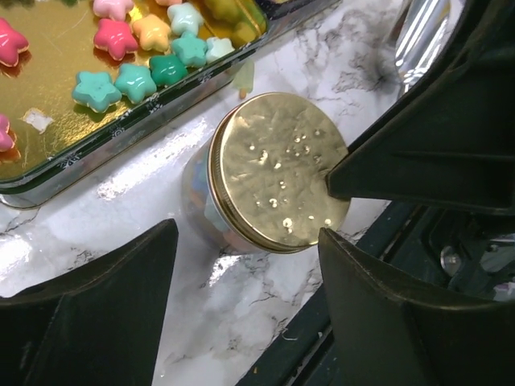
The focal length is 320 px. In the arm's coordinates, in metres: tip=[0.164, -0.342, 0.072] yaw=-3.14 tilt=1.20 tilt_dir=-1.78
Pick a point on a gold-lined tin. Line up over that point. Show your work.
Gold-lined tin: at (59, 28)
Where the gripper would land: (246, 236)
Gap right in the picture ≈ -0.097 m
Gap up in the picture ≈ 0.121 m
Picture right, in the arm's axes = (cos(yaw), sin(yaw)) = (cos(-3.14), sin(-3.14)) = (-1.000, -0.002)
Picture up, in the arm's axes = (-sin(yaw), cos(yaw)) = (0.002, -1.000)
Move = gap right · picture right + gap up · picture up = -0.097 · (-1.000, -0.002) + 0.121 · (0.002, -1.000) = (0.097, -0.121) m
Goal = tip + move = (0.164, -0.342) + (0.097, -0.121) = (0.261, -0.463) m
Distance to move = √(0.097² + (-0.121)²) = 0.155 m
Lined up before the move (within 0.02 m)? 0.155 ≥ 0.02, so no
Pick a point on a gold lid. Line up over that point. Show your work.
Gold lid: at (276, 146)
Where the gripper would land: (246, 236)
Gap right in the picture ≈ 0.012 m
Gap up in the picture ≈ 0.045 m
Picture right, in the arm's axes = (cos(yaw), sin(yaw)) = (cos(-3.14), sin(-3.14)) = (-1.000, -0.002)
Picture up, in the arm's axes = (-sin(yaw), cos(yaw)) = (0.002, -1.000)
Move = gap right · picture right + gap up · picture up = 0.012 · (-1.000, -0.002) + 0.045 · (0.002, -1.000) = (-0.012, -0.045) m
Goal = tip + move = (0.164, -0.342) + (-0.012, -0.045) = (0.152, -0.387) m
Distance to move = √((-0.012)² + (-0.045)²) = 0.047 m
Lined up before the move (within 0.02 m)? 0.047 ≥ 0.02, so no
